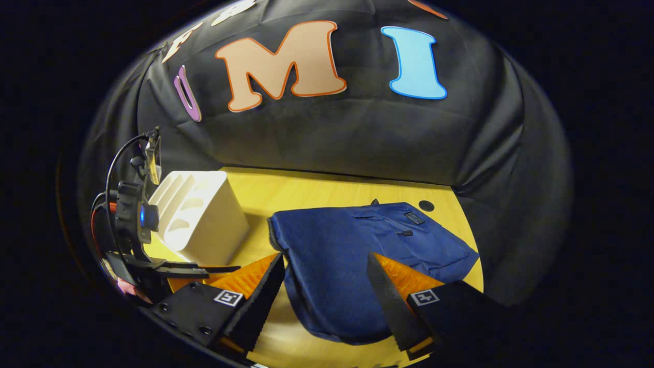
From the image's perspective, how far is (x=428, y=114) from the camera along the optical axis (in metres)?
0.361

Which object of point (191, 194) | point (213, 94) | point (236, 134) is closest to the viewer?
point (191, 194)

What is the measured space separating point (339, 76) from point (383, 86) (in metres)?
0.123

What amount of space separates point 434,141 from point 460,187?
0.266 m

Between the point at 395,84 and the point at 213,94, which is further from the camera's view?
the point at 213,94

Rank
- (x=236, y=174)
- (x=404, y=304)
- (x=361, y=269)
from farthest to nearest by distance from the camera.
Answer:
(x=236, y=174)
(x=361, y=269)
(x=404, y=304)

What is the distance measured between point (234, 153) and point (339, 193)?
504 mm

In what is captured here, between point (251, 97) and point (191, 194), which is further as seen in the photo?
point (251, 97)

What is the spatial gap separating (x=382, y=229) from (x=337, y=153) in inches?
12.29

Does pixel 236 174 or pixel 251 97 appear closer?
pixel 251 97

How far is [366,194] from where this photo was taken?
546mm

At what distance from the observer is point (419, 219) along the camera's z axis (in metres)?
0.387

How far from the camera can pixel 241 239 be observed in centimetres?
39.1

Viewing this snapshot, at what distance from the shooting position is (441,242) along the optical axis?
30.4 cm

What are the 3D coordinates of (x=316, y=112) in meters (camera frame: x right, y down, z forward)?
(-0.033, -0.244, 0.459)

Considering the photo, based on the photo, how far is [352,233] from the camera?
1.184 ft

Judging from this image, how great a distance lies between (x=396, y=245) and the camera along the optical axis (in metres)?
0.321

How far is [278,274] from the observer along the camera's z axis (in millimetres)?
116

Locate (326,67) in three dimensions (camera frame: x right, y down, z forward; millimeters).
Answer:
(-2, -360, 347)

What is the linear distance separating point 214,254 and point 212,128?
56.4cm

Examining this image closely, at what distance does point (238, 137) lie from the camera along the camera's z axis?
23.04 inches

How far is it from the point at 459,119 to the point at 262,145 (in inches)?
26.90

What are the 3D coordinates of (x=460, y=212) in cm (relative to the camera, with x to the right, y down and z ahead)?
(45.0, 10.3, 41.7)
